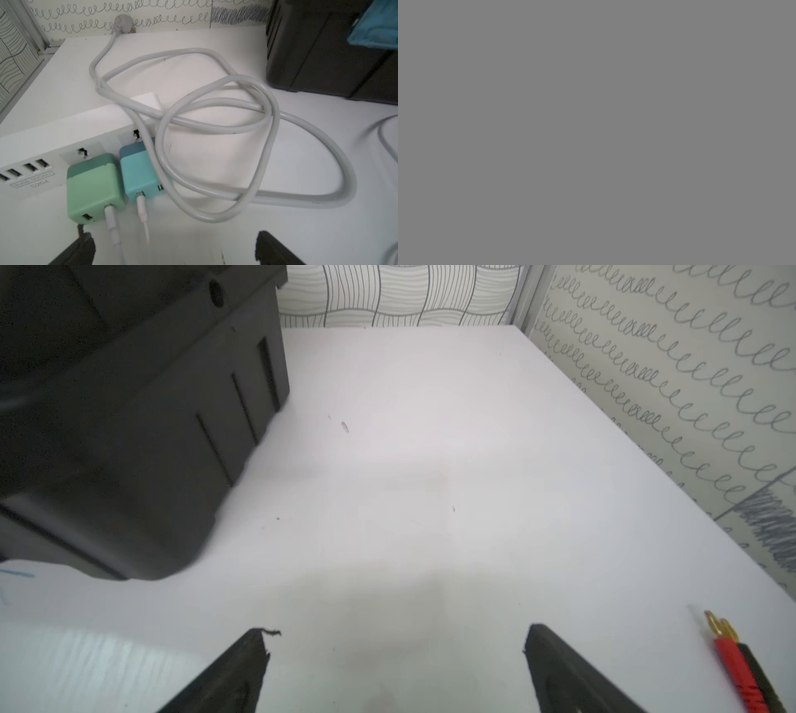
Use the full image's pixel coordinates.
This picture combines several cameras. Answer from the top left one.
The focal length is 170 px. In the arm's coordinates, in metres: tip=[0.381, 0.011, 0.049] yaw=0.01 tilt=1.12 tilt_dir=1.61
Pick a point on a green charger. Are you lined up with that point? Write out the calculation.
Green charger: pixel (94, 187)
Spot straight below the gripper: (180, 252)
Offset right in the picture ≈ -0.072 m
Offset up in the picture ≈ 0.043 m
Picture right, in the arm's axes = (cos(yaw), sin(yaw)) = (cos(0.01), sin(0.01)) = (1.000, 0.010)
Picture up, in the arm's axes = (-sin(yaw), cos(yaw)) = (-0.010, 1.000)
Move = offset right × picture right + offset up × picture up = -0.072 × (1.000, 0.010) + 0.043 × (-0.010, 1.000) = (-0.072, 0.042) m
Target = tip + move = (0.381, 0.011) + (-0.072, 0.042) = (0.309, 0.053) m
Distance to move = √((-0.072)² + 0.042²) = 0.083 m
Lined up (within 0.02 m)? 0.083 ≥ 0.02, so no
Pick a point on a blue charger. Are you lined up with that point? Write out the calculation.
Blue charger: pixel (141, 173)
Spot straight below the gripper: (180, 252)
Offset right in the picture ≈ -0.032 m
Offset up in the picture ≈ 0.053 m
Picture right, in the arm's axes = (cos(yaw), sin(yaw)) = (cos(0.01), sin(0.01)) = (1.000, 0.010)
Picture up, in the arm's axes = (-sin(yaw), cos(yaw)) = (-0.010, 1.000)
Move = offset right × picture right + offset up × picture up = -0.032 × (1.000, 0.010) + 0.053 × (-0.010, 1.000) = (-0.033, 0.053) m
Target = tip + move = (0.381, 0.011) + (-0.033, 0.053) = (0.348, 0.064) m
Distance to move = √((-0.033)² + 0.053²) = 0.062 m
Lined up (within 0.02 m)? 0.062 ≥ 0.02, so no
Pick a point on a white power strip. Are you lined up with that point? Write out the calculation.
White power strip: pixel (42, 145)
Spot straight below the gripper: (180, 252)
Offset right in the picture ≈ -0.114 m
Offset up in the picture ≈ 0.070 m
Picture right, in the arm's axes = (cos(yaw), sin(yaw)) = (cos(0.01), sin(0.01)) = (1.000, 0.010)
Picture up, in the arm's axes = (-sin(yaw), cos(yaw)) = (-0.010, 1.000)
Move = offset right × picture right + offset up × picture up = -0.114 × (1.000, 0.010) + 0.070 × (-0.010, 1.000) = (-0.115, 0.069) m
Target = tip + move = (0.381, 0.011) + (-0.115, 0.069) = (0.266, 0.080) m
Distance to move = √((-0.115)² + 0.069²) = 0.134 m
Lined up (within 0.02 m)? 0.134 ≥ 0.02, so no
